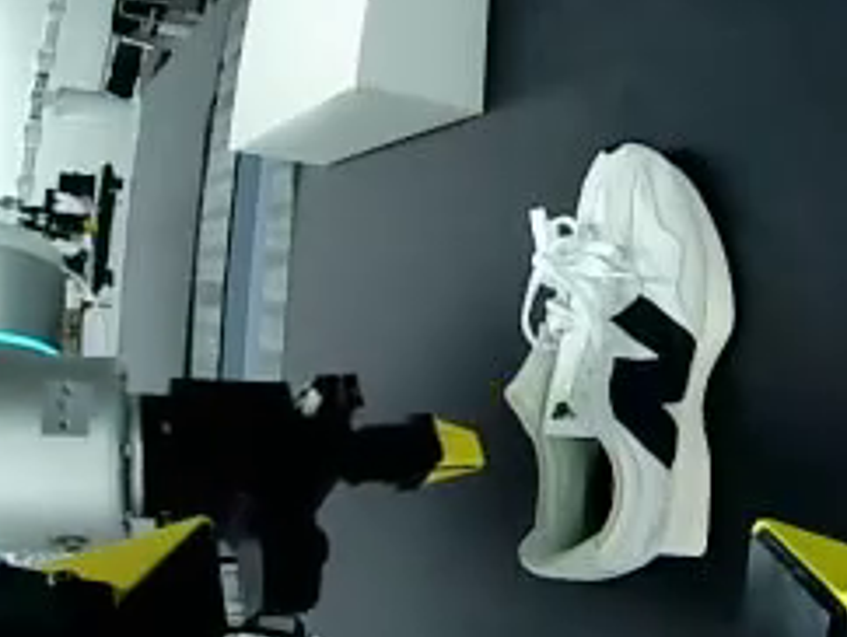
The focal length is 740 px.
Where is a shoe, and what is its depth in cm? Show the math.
Location: (624, 313)
Edge pixels: (592, 578), (645, 147)
Span in the image = sqrt((645 - 592)**2 + (578 - 147)**2) = 434 px
Real span ~ 27.9 cm
Depth = focal length * real span / span in the image = 740 * 27.9 / 434 = 47.6 cm
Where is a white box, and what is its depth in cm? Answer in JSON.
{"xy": [369, 15], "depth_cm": 62.7}
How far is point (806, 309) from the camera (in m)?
0.419
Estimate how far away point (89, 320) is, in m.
3.909
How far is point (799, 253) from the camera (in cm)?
42.6
